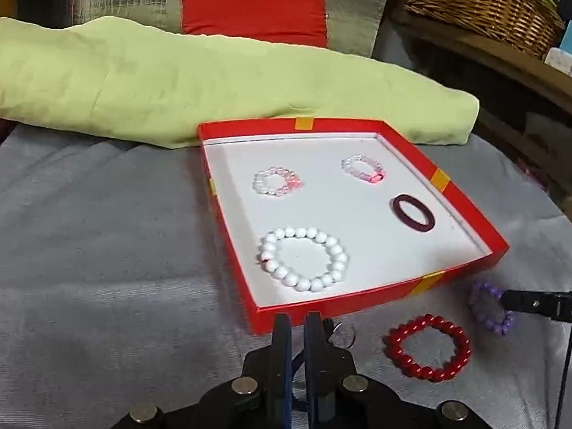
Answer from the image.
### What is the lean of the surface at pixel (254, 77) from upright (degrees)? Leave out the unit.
65

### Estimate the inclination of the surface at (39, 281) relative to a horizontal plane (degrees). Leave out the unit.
0

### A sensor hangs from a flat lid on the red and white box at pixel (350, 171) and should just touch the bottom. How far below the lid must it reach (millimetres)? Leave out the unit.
23

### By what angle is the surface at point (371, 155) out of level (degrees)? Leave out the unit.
0

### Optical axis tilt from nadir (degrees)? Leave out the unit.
52

